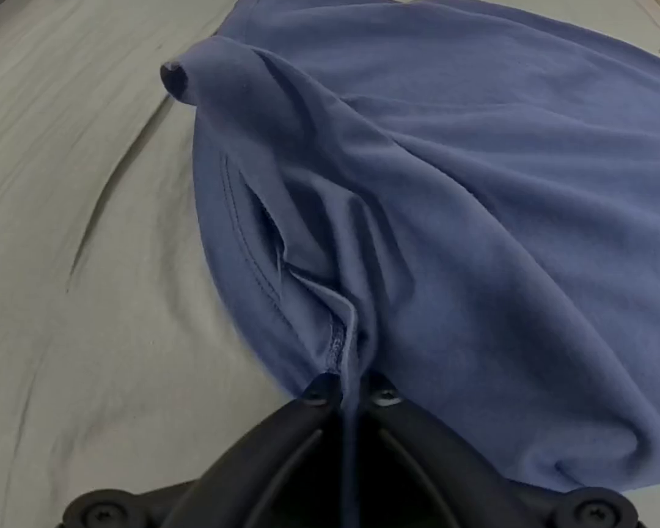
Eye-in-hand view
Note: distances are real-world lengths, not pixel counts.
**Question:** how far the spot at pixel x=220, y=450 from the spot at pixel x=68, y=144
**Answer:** 15.4 centimetres

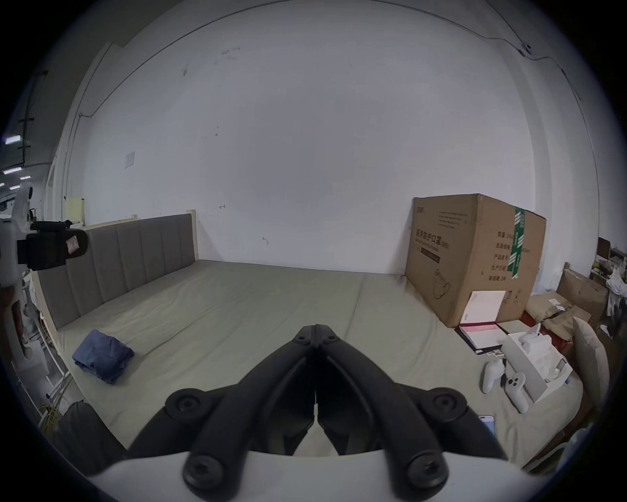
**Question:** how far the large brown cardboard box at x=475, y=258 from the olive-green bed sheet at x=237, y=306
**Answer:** 90.2 centimetres

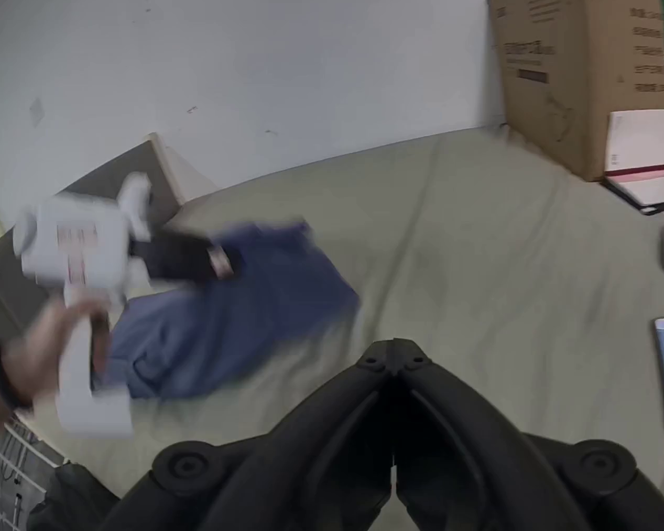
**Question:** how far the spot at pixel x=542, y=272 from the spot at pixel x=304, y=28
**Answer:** 107.6 centimetres

